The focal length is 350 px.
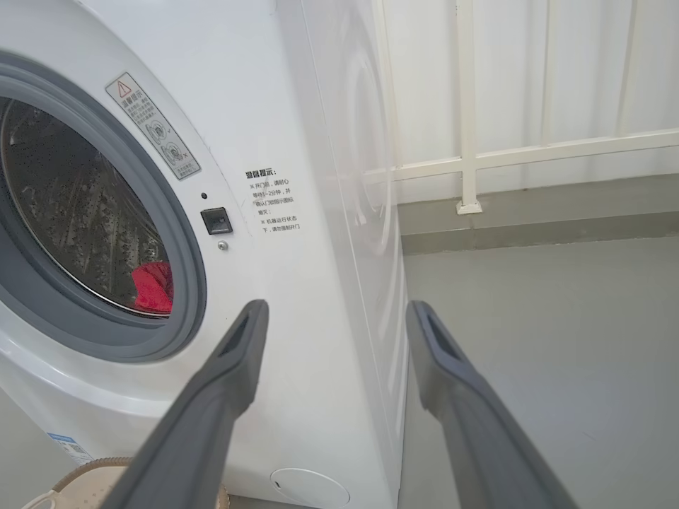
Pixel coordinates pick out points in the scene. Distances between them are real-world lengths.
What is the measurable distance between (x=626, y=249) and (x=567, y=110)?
0.38 metres

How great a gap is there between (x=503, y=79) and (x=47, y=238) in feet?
3.30

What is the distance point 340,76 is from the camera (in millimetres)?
283

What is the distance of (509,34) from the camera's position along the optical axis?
2.698ft

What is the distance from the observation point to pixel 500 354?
664 mm

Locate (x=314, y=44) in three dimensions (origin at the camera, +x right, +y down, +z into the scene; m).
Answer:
(-0.016, -0.136, 0.222)

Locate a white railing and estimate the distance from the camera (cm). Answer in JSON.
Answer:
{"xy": [467, 155], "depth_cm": 94.7}

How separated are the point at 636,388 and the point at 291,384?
22.40 inches

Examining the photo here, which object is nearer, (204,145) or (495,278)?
(204,145)

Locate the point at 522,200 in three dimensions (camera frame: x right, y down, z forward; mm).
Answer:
(539, -159, 1036)

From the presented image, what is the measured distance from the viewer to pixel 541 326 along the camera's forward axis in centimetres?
70.4

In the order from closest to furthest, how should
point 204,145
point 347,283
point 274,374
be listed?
point 204,145, point 347,283, point 274,374

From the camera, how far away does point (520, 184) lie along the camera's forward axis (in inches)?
41.85

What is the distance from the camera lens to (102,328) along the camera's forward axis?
16.81 inches

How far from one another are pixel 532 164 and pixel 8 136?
1161 millimetres

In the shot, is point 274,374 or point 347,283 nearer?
point 347,283

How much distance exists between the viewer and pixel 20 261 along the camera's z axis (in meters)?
0.41

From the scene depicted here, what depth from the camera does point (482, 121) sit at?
92.9 centimetres
